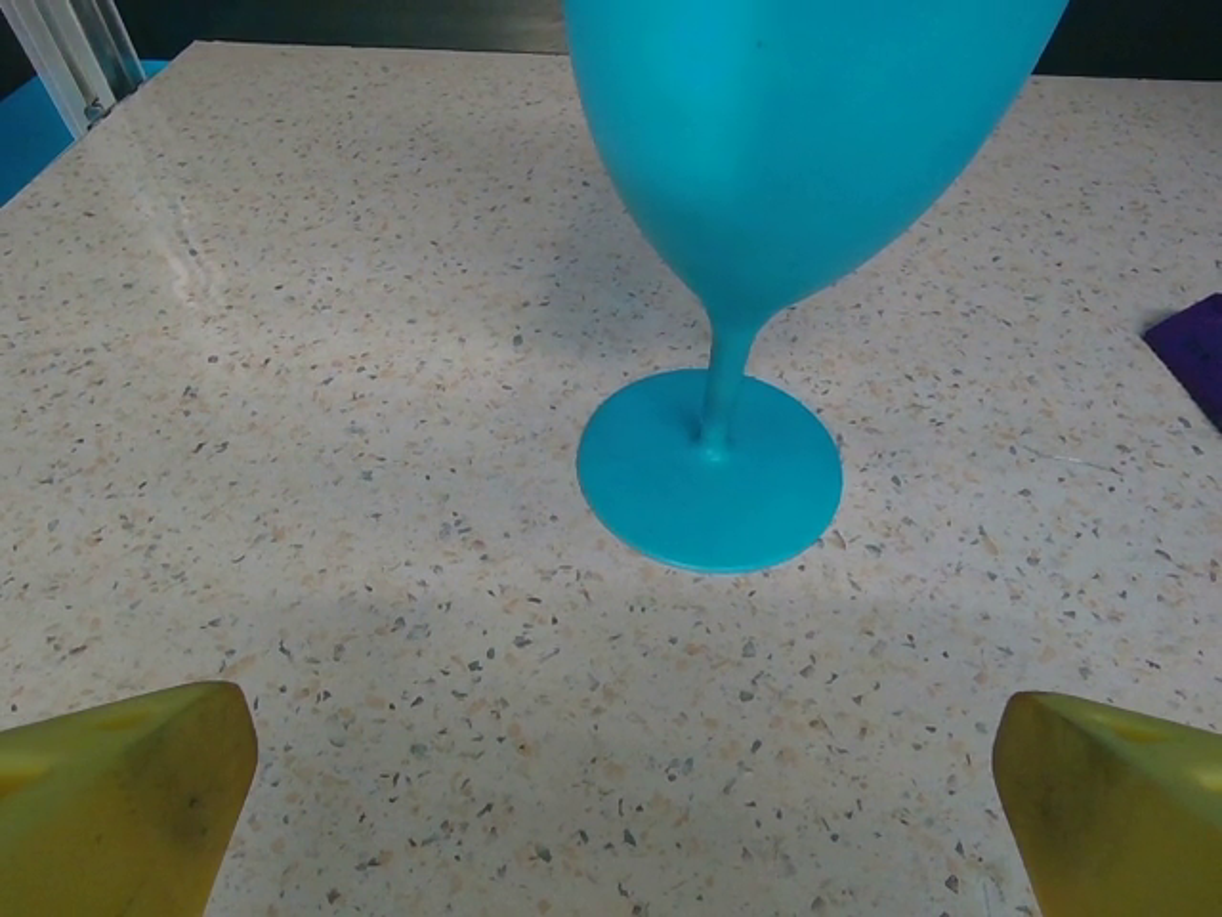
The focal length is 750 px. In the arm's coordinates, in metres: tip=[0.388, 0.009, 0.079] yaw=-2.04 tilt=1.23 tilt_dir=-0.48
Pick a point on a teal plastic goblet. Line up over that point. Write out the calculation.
Teal plastic goblet: at (711, 457)
Going straight down, the gripper lands at: (609, 879)
Gap right in the image ~ 0.027 m
Gap up in the image ~ 0.107 m
Image right, in the arm's axes = (cos(yaw), sin(yaw)) = (cos(-2.04), sin(-2.04)) = (-0.452, -0.892)
Image up, in the arm's axes = (-sin(yaw), cos(yaw)) = (0.892, -0.452)
Move = gap right * image right + gap up * image up = 0.027 * (-0.452, -0.892) + 0.107 * (0.892, -0.452) = (0.083, -0.072) m
Target = tip + move = (0.388, 0.009) + (0.083, -0.072) = (0.471, -0.063) m
Length of the move = sqrt(0.083**2 + (-0.072)**2) = 0.110 m
Lined up already (within 0.02 m)? 0.110 >= 0.02, so no
